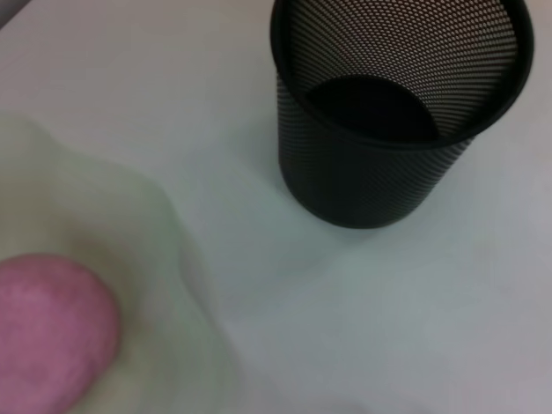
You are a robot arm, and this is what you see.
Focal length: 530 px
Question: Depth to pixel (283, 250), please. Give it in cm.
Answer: 25.8 centimetres from the camera.

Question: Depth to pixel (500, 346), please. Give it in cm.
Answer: 24.3 centimetres from the camera.

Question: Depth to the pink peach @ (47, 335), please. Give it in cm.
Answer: 19.6 centimetres from the camera.

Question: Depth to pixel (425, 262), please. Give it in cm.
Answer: 25.5 centimetres from the camera.

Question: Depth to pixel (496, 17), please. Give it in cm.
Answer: 18.6 centimetres from the camera.

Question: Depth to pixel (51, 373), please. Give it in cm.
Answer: 19.6 centimetres from the camera.

